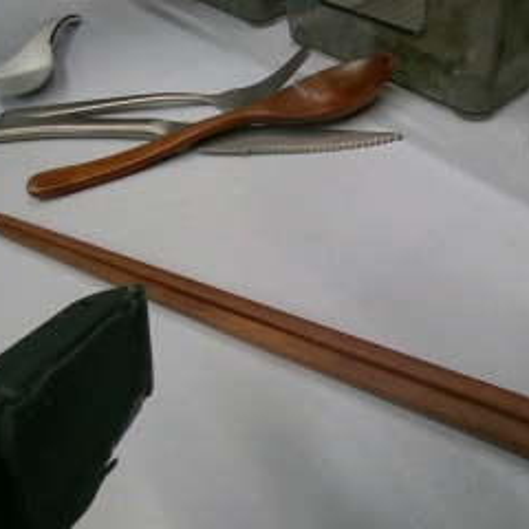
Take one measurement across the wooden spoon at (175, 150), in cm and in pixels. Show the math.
Actual size ≈ 17.3 cm
Endpoints: (44, 198), (388, 73)
Size in the image = √((388 − 44)² + (198 − 73)²) = 366 px
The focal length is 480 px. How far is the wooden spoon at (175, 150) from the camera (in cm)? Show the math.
Distance from the camera = focal length × actual size / size in the image = 480 × 17.3 / 366 = 22.7 cm
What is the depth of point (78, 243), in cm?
19.5
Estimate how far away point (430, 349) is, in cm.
15.0
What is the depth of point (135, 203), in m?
0.215
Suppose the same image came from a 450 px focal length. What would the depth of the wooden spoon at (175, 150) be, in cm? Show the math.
Distance from the camera = focal length × actual size / size in the image = 450 × 17.3 / 366 = 21.3 cm
